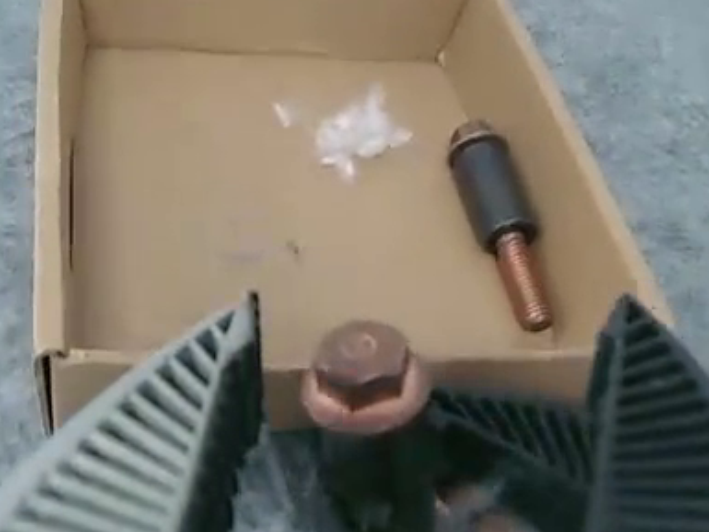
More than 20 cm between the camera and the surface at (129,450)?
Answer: No
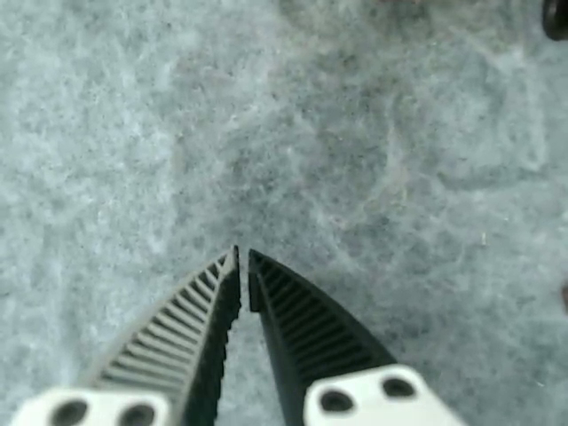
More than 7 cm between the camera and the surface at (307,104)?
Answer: Yes
